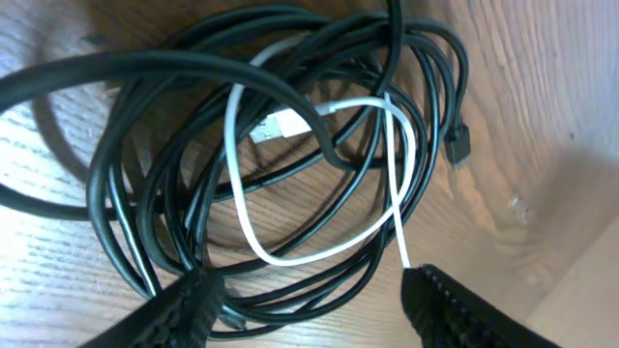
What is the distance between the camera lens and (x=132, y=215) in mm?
105

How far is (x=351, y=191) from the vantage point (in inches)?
6.31

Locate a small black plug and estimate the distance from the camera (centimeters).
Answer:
(459, 145), 19.8 centimeters

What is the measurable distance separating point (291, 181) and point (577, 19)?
0.747 feet

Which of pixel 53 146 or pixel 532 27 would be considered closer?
pixel 53 146

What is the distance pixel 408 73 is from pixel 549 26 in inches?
4.78

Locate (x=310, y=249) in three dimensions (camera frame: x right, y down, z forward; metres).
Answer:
(-0.001, 0.043, 0.181)

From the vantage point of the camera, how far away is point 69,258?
0.368 ft

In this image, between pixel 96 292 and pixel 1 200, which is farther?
pixel 96 292

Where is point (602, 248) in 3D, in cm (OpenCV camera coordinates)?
(61.8, 15.8, 66.2)

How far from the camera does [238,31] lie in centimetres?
9.4

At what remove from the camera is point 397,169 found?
0.573 feet

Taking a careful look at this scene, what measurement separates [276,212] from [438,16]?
0.121 metres

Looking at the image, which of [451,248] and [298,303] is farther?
[451,248]

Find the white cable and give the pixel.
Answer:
[239, 194]

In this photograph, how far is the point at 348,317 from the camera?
0.799 feet

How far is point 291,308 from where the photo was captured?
180 millimetres

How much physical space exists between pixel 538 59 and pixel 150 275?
10.19 inches

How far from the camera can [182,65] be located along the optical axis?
0.070m

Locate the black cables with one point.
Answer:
(100, 184)

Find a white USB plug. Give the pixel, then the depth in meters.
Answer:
[276,128], 0.121 meters
